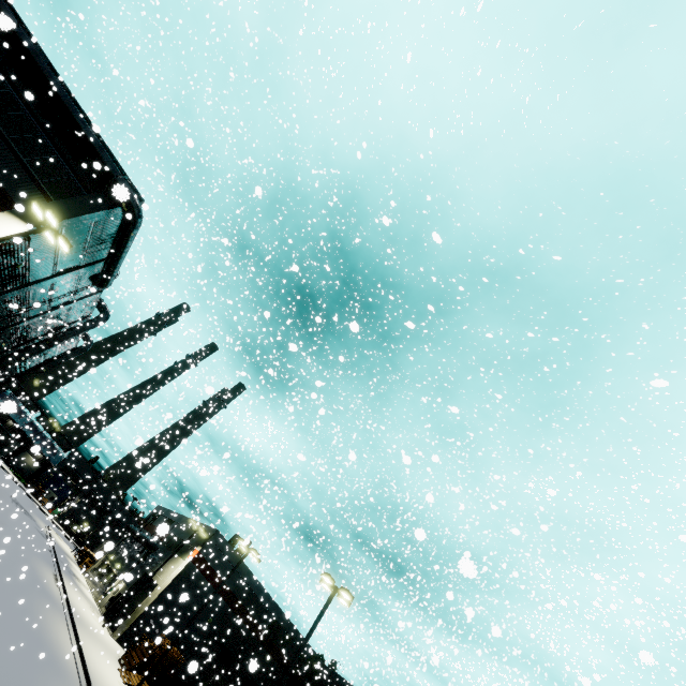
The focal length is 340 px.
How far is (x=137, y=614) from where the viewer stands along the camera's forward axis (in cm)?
3062

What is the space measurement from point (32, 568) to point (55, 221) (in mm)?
26389

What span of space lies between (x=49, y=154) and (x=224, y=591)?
131ft

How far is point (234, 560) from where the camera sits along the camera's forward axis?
3662cm

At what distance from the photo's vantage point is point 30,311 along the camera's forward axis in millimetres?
26766

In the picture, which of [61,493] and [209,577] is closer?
[209,577]

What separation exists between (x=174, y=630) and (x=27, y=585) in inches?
652

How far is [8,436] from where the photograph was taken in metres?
34.8

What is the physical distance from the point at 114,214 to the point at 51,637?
2291cm

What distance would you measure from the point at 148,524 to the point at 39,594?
29.7 metres

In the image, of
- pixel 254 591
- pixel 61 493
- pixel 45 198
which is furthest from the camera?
pixel 61 493

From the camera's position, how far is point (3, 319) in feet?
80.6

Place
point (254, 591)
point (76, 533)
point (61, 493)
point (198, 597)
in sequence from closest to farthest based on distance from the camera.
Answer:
point (198, 597), point (254, 591), point (76, 533), point (61, 493)

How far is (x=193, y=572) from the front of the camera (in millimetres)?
33406

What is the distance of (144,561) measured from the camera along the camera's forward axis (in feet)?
130

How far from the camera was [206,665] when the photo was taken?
33094mm

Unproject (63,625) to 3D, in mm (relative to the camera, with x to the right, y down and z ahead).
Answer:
(-17350, 17550, 21312)

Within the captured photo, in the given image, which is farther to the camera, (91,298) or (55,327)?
(55,327)

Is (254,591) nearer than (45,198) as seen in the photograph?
No

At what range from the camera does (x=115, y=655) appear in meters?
25.1

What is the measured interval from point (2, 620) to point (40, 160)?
69.6ft

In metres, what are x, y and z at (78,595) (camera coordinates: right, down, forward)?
(-23.54, 22.49, 30.56)

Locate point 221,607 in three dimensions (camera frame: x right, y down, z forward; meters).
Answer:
(-12.44, 27.01, 35.06)
